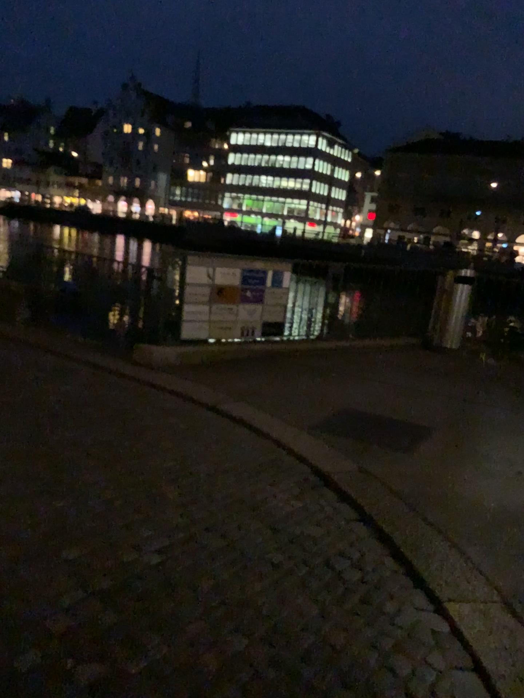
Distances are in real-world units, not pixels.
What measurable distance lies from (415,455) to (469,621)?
1.88 m

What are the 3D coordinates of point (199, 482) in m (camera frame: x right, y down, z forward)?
(-0.36, 0.82, 3.39)

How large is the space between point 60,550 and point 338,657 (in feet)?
3.98

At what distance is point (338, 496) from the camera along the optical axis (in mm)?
3447

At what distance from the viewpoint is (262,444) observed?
13.9 ft

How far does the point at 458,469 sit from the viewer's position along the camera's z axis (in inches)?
155

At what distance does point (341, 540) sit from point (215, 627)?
981 millimetres

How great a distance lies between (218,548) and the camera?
105 inches

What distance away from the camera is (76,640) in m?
1.95

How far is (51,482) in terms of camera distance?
3104mm

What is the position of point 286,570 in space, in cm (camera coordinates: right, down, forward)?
(11, 100, 256)

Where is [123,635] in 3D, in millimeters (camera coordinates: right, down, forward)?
(-474, 1009, 2006)

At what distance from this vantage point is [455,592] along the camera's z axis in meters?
2.52

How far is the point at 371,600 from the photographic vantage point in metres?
2.40

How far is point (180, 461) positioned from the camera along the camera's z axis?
12.1 ft
